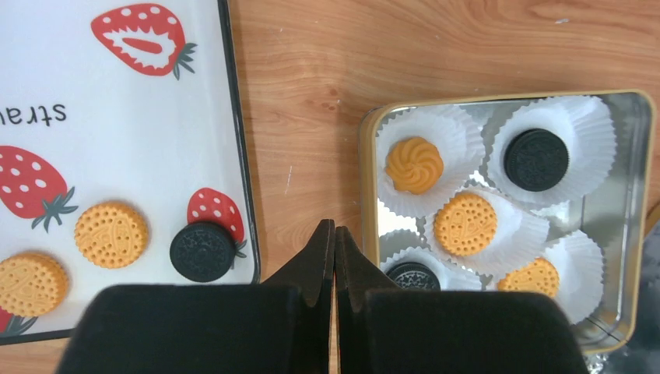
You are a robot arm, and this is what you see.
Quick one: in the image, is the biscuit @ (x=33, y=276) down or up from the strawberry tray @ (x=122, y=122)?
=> down
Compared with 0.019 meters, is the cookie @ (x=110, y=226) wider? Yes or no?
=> yes
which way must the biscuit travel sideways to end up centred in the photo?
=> right
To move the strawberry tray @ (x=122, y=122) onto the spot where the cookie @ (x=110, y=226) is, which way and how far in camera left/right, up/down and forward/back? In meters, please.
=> left: 0.009 meters, down: 0.074 meters and forward: 0.001 meters
